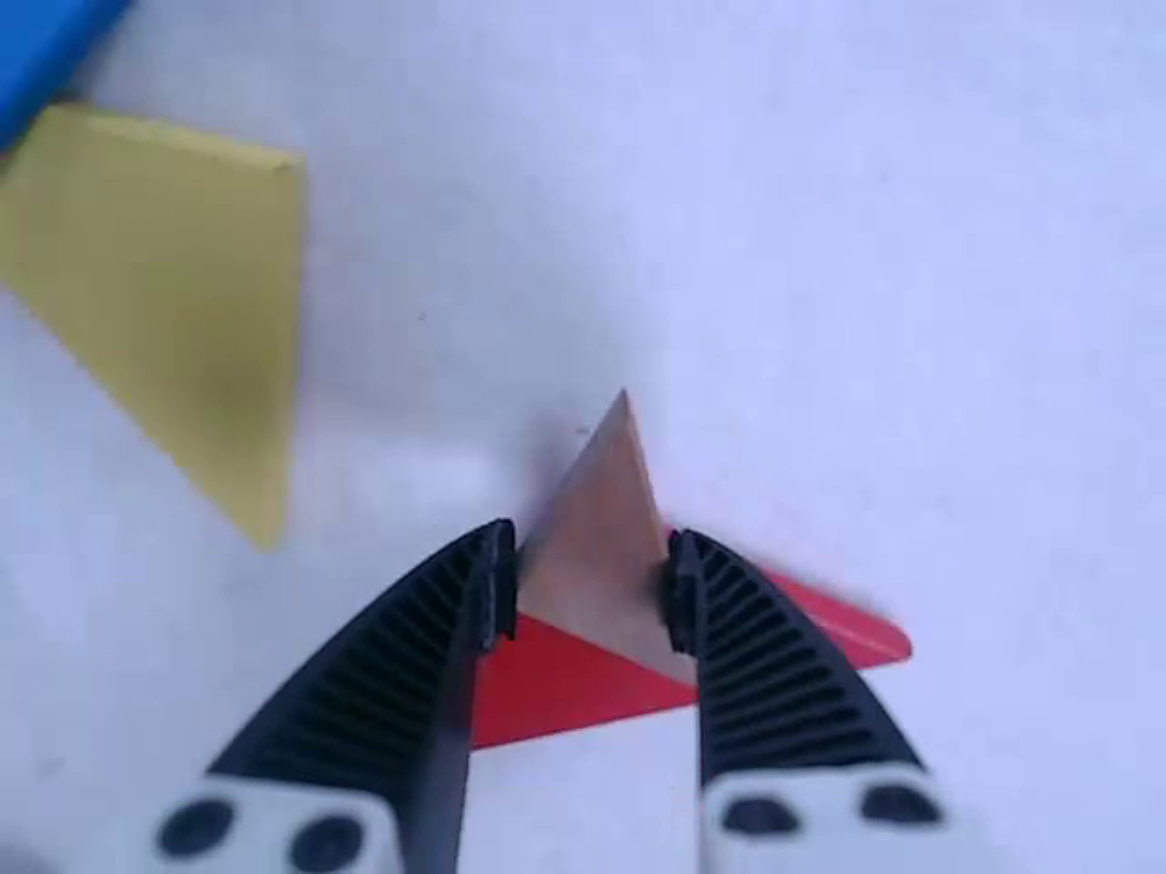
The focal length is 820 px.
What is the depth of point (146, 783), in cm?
18.4
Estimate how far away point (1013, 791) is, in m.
0.17
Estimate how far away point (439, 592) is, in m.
0.11
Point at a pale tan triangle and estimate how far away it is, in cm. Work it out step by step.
Location: (152, 235)
Endpoints: (43, 320), (296, 331)
Size in pixels = √((296 - 43)² + (331 - 320)²) = 253 px
Real size ≈ 3.8 cm
Distance from the camera = focal length · real size / size in pixels = 820 · 3.8 / 253 = 12.3 cm
